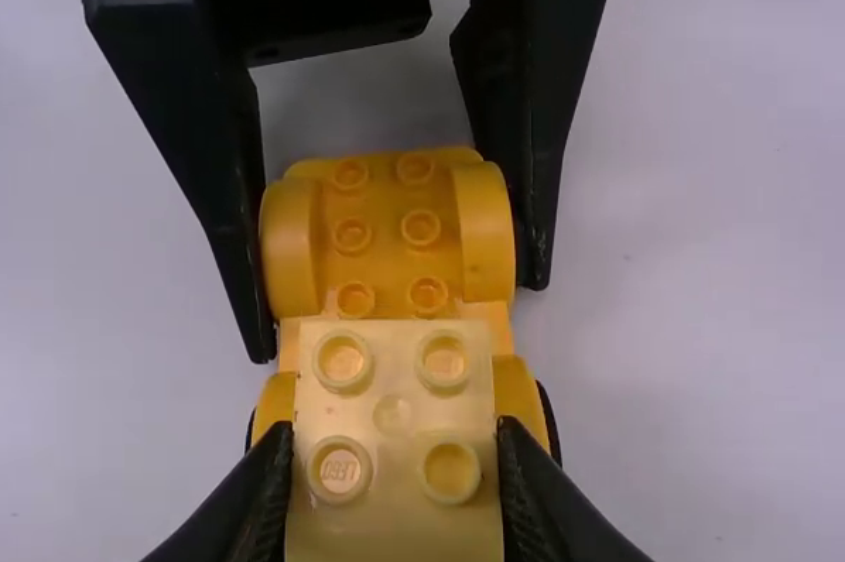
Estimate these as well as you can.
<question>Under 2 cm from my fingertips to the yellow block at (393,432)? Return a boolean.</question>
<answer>true</answer>
